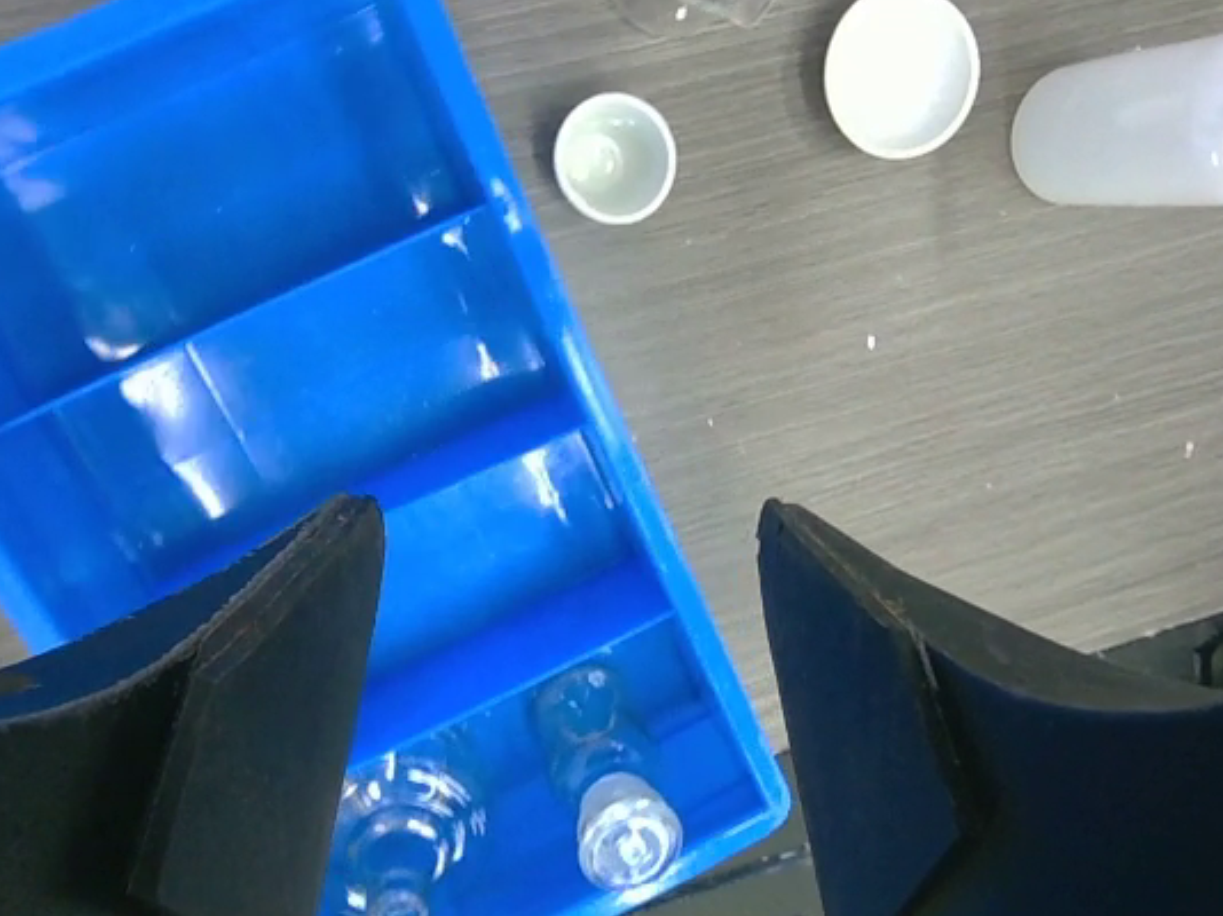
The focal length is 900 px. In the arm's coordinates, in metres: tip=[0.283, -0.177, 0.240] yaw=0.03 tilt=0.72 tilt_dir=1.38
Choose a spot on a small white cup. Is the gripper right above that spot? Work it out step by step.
Small white cup: pixel (614, 159)
Going straight down, the gripper lands at: (471, 352)
Offset right in the image ~ 0.055 m
Offset up in the image ~ 0.075 m
Image right, in the arm's axes = (cos(yaw), sin(yaw)) = (cos(0.03), sin(0.03)) = (1.000, 0.030)
Image up, in the arm's axes = (-sin(yaw), cos(yaw)) = (-0.030, 1.000)
Move = offset right * image right + offset up * image up = 0.055 * (1.000, 0.030) + 0.075 * (-0.030, 1.000) = (0.053, 0.077) m
Target = tip + move = (0.283, -0.177) + (0.053, 0.077) = (0.336, -0.100) m
Length of the move = sqrt(0.053**2 + 0.077**2) = 0.093 m
Lined up (within 0.02 m)? 0.093 >= 0.02, so no
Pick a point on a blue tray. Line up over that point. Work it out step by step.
Blue tray: pixel (202, 266)
Going straight down, the gripper lands at: (471, 352)
Offset right in the image ~ -0.100 m
Offset up in the image ~ 0.035 m
Image right, in the arm's axes = (cos(yaw), sin(yaw)) = (cos(0.03), sin(0.03)) = (1.000, 0.030)
Image up, in the arm's axes = (-sin(yaw), cos(yaw)) = (-0.030, 1.000)
Move = offset right * image right + offset up * image up = -0.100 * (1.000, 0.030) + 0.035 * (-0.030, 1.000) = (-0.101, 0.032) m
Target = tip + move = (0.283, -0.177) + (-0.101, 0.032) = (0.182, -0.145) m
Length of the move = sqrt((-0.101)**2 + 0.032**2) = 0.106 m
Lined up before the move (within 0.02 m)? 0.106 >= 0.02, so no
